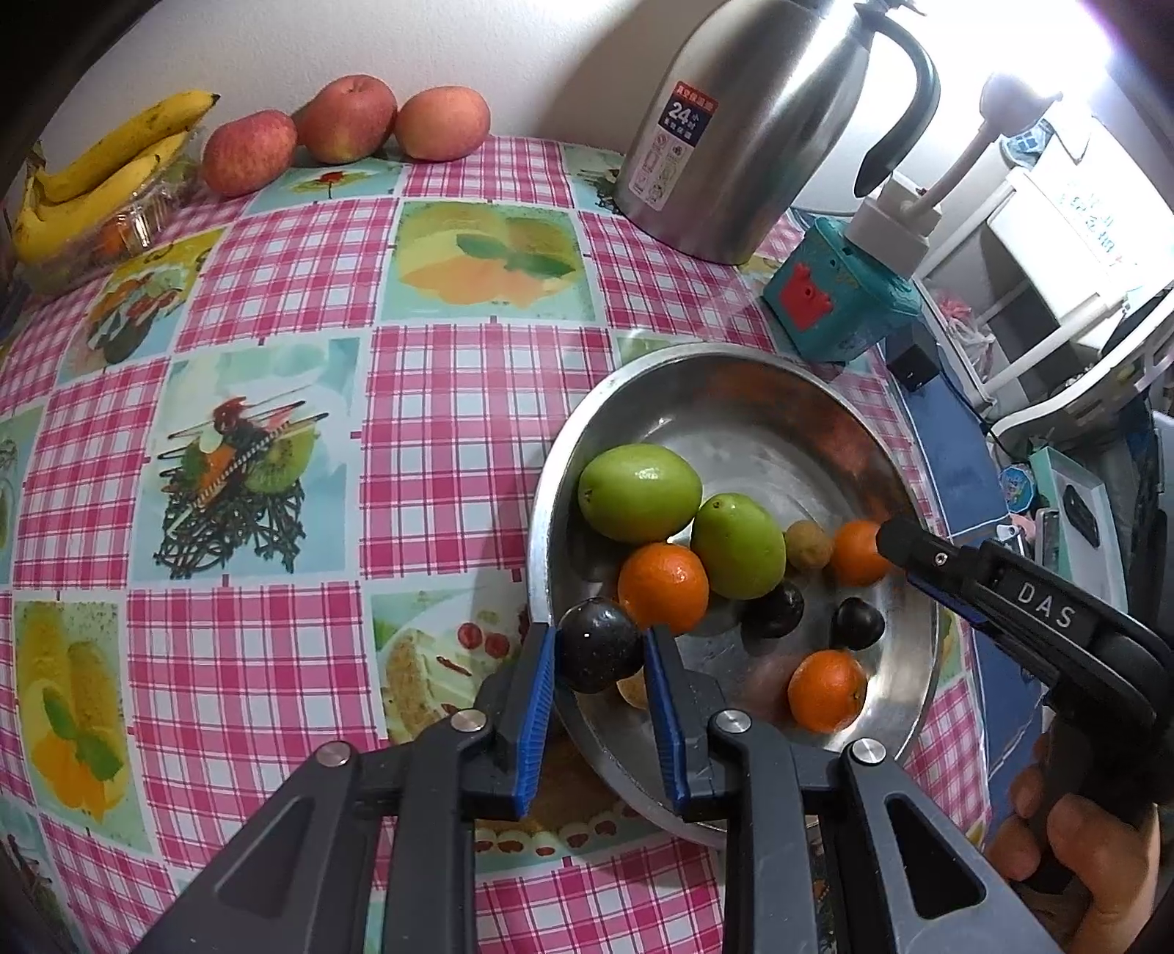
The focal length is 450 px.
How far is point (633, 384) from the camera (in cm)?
18.2
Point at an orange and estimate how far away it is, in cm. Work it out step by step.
Location: (662, 577)
Endpoints: (618, 578), (708, 596)
Size in the image = √((708 − 618)² + (596 − 578)²) = 92 px
Physical size ≈ 3.4 cm
Distance from the camera = focal length × physical size / size in the image = 450 × 3.4 / 92 = 16.6 cm
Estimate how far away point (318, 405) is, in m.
0.169
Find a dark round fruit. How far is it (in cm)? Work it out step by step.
Location: (596, 643)
Endpoints: (599, 597), (599, 691)
Size in the image = 691 − 597 = 94 px
Physical size ≈ 2.7 cm
Distance from the camera = focal length × physical size / size in the image = 450 × 2.7 / 94 = 12.9 cm
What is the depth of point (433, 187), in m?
0.234
